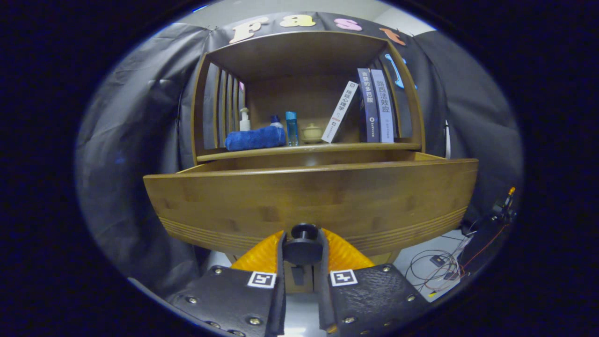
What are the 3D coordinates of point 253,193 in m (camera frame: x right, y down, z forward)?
(-0.050, 0.021, 0.150)

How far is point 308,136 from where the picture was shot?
54.0 centimetres

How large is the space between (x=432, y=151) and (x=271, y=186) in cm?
103.6

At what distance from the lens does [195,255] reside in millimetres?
545

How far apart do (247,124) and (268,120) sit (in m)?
0.12

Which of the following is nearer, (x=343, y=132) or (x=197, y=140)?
(x=197, y=140)

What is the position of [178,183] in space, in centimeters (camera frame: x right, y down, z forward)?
(-16.7, 1.4, 15.4)

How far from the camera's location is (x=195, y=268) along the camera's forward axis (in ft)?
1.64

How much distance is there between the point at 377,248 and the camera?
0.16 m

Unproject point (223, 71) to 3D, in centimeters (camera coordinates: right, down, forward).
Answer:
(-30.0, -44.5, 38.6)

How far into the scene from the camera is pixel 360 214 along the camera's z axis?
0.15 metres

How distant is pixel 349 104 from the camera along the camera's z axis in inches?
16.67

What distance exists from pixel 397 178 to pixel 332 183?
2.79 inches

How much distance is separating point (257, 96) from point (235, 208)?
2.131 ft

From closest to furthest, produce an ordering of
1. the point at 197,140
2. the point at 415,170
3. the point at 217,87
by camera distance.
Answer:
1. the point at 415,170
2. the point at 197,140
3. the point at 217,87

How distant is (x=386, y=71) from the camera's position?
1.053 ft

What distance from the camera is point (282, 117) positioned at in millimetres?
622

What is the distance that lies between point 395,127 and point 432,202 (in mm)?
321

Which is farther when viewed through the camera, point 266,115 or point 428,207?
point 266,115

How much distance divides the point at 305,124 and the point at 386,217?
22.50 inches

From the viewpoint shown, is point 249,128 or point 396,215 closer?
point 396,215

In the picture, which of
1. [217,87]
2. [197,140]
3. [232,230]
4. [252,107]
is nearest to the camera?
[232,230]

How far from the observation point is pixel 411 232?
0.15m
